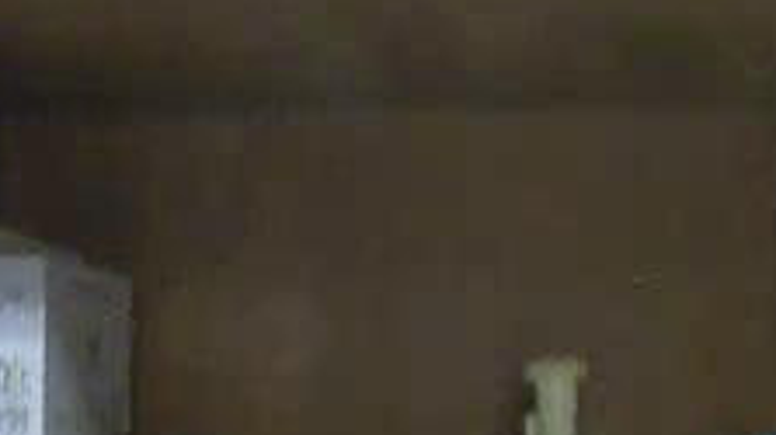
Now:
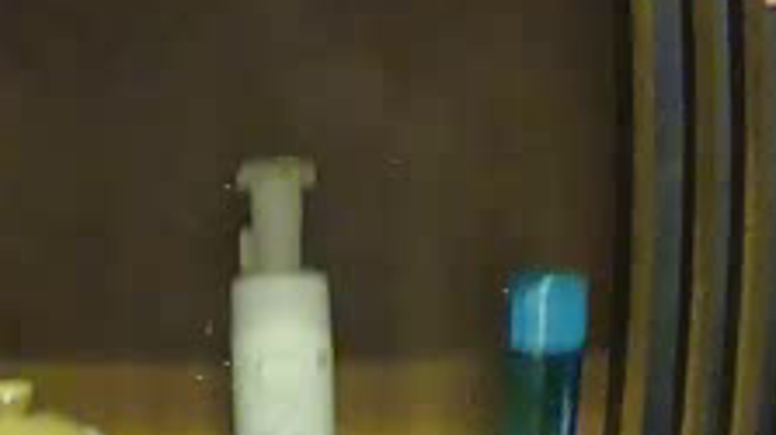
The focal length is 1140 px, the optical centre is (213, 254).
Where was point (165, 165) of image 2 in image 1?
[463, 359]
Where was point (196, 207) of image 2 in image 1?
[490, 395]
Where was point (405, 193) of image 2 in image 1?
[658, 378]
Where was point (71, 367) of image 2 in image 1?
out of view
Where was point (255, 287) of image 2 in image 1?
out of view
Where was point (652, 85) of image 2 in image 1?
out of view
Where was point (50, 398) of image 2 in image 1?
out of view
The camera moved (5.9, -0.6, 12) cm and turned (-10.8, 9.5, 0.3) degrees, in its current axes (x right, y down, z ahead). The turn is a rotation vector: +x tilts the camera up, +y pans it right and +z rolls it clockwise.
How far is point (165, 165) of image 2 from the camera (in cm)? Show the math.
In image 1: (463, 359)
Lens distortion: too large to triangulate
Depth ≈ 56.6 cm
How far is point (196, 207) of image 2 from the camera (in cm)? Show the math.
In image 1: (490, 395)
Lens distortion: too large to triangulate
Depth ≈ 56.8 cm
